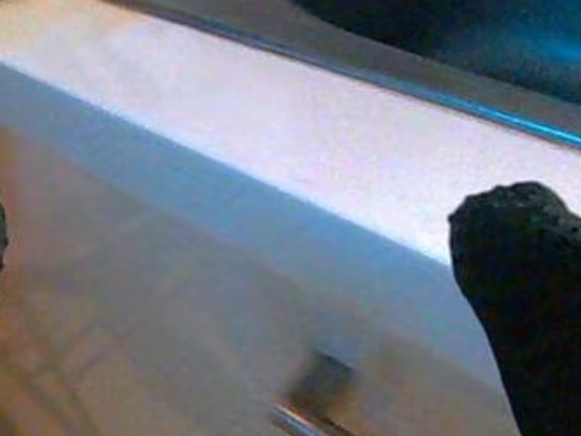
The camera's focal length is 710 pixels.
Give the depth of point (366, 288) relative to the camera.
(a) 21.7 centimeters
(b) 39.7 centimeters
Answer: a
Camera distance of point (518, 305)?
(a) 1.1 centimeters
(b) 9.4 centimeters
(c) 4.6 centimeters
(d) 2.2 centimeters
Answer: b
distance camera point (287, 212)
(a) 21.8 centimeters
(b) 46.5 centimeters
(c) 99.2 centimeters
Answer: a
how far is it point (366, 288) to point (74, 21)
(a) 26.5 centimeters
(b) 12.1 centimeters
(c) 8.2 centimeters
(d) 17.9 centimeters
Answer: d
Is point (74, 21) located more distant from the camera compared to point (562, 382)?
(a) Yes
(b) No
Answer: a
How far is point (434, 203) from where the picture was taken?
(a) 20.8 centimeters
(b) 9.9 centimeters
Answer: a
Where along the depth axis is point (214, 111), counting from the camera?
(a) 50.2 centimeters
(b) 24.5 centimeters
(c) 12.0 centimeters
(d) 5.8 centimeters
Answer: b
